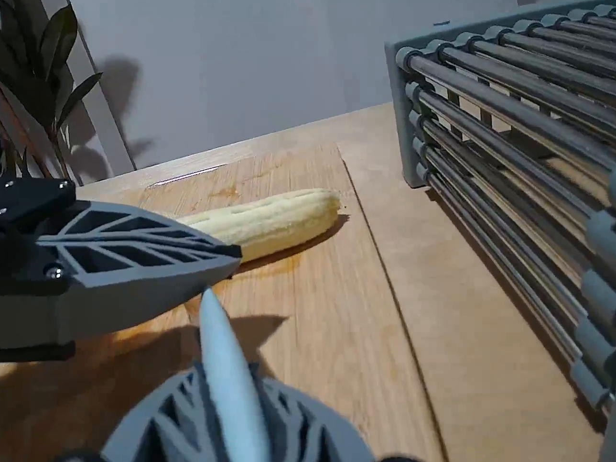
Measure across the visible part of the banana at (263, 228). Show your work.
Actual size ~ 2.7 cm
Edge pixels: (257, 200), (269, 254)
Size in the image = sqrt((269 - 257)**2 + (254 - 200)**2) = 55 px
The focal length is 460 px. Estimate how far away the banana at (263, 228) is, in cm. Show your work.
Distance from the camera = focal length * actual size / size in the image = 460 * 2.7 / 55 = 22.6 cm
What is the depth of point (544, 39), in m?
0.204
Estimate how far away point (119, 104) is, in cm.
159.0
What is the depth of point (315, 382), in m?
0.156
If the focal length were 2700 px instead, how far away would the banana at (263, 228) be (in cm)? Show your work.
Distance from the camera = focal length * actual size / size in the image = 2700 * 2.7 / 55 = 132.5 cm
